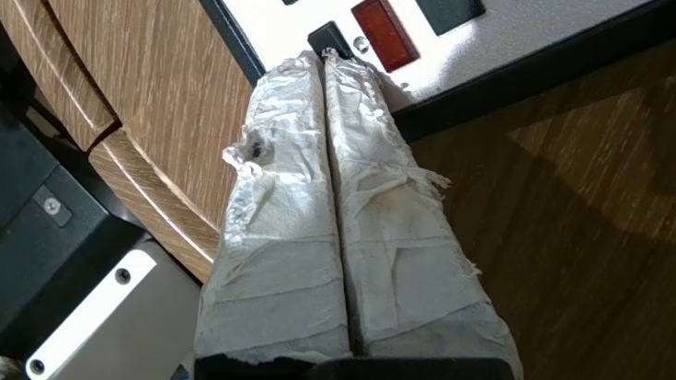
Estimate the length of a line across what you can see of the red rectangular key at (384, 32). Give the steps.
Actual size: about 1.5 cm
Edge pixels: (366, 0), (403, 65)
Apparent size = sqrt((403 - 366)^2 + (65 - 0)^2) = 75 px
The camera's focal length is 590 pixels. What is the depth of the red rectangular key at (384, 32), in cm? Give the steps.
Distance from the camera = focal length * actual size / apparent size = 590 * 1.5 / 75 = 11.8 cm
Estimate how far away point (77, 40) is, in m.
0.201
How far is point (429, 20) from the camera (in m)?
0.109
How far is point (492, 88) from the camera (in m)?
0.110
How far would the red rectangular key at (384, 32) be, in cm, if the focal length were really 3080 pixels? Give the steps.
Distance from the camera = focal length * actual size / apparent size = 3080 * 1.5 / 75 = 61.6 cm
